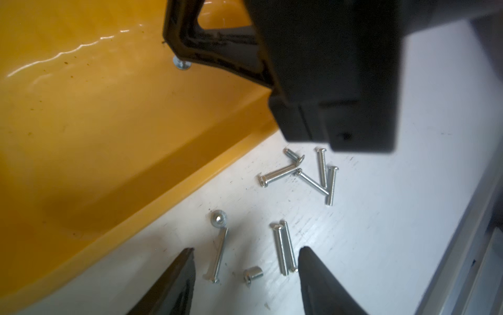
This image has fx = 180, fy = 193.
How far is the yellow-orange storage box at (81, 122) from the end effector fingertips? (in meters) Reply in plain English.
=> 0.145 m, roughly.
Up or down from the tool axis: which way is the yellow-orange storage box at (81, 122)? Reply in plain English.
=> Move up.
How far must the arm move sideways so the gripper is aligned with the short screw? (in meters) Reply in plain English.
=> It comes to 0.003 m to the right.
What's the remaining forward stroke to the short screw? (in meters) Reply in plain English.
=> 0.012 m or so.
